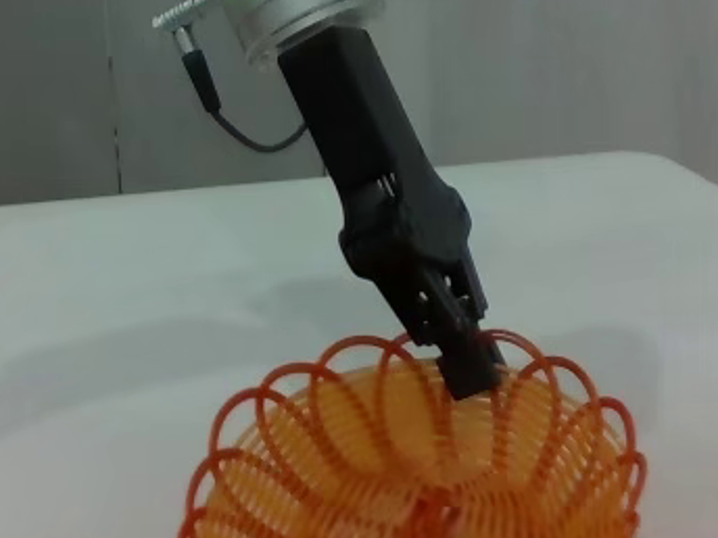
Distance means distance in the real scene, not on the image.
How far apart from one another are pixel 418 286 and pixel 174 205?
0.351m

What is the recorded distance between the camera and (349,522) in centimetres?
47.2

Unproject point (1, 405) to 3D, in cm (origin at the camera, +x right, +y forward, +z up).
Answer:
(-15.6, 54.6, -6.0)

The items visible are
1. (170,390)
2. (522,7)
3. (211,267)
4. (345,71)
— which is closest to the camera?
(345,71)

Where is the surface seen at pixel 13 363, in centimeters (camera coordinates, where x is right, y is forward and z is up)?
(-16.0, 58.0, -4.4)

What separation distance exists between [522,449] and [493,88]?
1067 millimetres

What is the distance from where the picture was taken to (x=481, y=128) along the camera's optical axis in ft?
5.134

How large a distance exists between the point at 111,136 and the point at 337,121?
5.612ft

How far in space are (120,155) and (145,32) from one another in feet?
0.709

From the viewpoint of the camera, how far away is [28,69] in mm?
2009

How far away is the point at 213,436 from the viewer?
1.625 feet

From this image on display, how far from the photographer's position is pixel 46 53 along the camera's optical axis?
6.586ft

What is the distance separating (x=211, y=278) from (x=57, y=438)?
0.174 meters

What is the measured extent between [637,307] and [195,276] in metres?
0.232

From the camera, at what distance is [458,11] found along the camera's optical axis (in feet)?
5.174

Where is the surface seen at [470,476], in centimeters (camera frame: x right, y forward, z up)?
(4.3, 49.6, -8.0)

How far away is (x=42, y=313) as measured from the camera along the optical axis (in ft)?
2.066

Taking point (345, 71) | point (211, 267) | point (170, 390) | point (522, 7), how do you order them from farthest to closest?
point (522, 7) > point (211, 267) > point (170, 390) > point (345, 71)

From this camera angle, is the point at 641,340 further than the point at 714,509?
Yes

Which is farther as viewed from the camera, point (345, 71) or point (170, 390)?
point (170, 390)

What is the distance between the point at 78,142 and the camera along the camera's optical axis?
2.088m

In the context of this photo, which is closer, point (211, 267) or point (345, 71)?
point (345, 71)

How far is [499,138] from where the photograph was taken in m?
1.518
